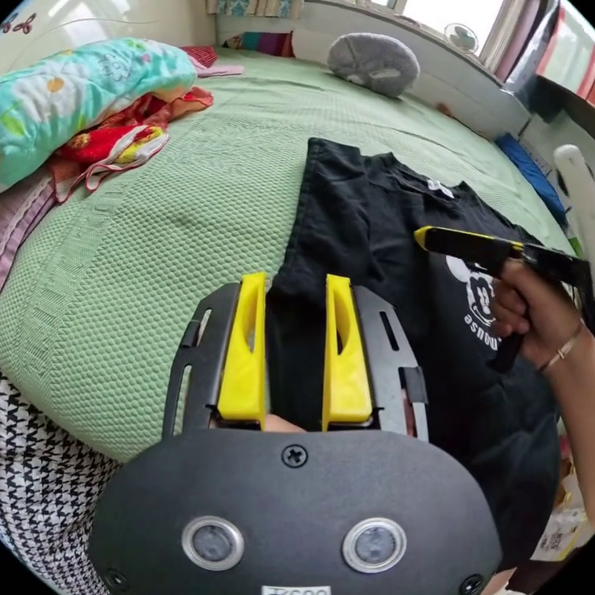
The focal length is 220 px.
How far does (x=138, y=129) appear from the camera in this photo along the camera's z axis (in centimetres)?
25.2

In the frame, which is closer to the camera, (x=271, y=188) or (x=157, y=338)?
(x=157, y=338)

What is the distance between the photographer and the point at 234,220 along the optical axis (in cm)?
23.1

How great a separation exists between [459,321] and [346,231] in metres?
0.183

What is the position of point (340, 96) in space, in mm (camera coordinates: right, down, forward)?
(146, -678, 546)

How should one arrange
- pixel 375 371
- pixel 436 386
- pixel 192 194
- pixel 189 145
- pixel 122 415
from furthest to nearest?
1. pixel 189 145
2. pixel 192 194
3. pixel 436 386
4. pixel 122 415
5. pixel 375 371

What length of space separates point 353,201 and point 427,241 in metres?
0.107

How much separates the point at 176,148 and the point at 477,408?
1.876 ft

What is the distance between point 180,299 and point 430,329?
0.883 ft

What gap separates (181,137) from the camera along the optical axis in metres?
0.300

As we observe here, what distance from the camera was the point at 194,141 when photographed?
29.9cm

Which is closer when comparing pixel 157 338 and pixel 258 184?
pixel 157 338

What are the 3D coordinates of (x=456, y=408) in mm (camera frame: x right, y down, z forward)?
(180, 127, 193)

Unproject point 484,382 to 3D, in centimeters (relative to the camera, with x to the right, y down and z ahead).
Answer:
(23.4, 10.8, 20.4)

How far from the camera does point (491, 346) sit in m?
0.225

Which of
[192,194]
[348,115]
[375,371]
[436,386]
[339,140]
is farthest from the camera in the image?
[348,115]

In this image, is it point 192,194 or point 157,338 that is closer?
point 157,338

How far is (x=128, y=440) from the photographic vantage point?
145mm

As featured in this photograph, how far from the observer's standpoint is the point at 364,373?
0.074m

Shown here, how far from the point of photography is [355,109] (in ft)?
1.584

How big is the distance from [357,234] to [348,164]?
13.5 centimetres

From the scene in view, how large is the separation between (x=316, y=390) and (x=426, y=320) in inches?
5.87

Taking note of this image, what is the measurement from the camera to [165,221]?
0.222 m
